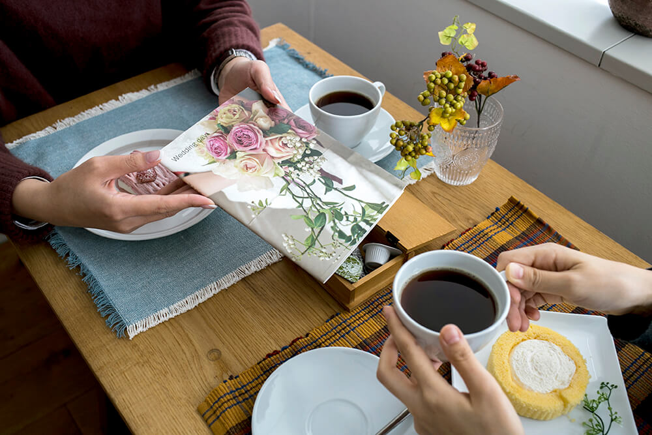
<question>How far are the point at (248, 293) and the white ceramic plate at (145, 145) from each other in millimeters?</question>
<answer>243 mm.</answer>
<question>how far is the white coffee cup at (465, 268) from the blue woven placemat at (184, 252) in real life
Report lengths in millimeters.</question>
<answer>317 mm.</answer>
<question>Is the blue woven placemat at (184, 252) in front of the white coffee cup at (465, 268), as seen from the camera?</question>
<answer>No.</answer>
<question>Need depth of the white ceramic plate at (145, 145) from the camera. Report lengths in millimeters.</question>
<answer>833 mm.</answer>
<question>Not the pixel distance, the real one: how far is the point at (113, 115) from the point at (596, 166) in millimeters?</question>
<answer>754 mm.</answer>
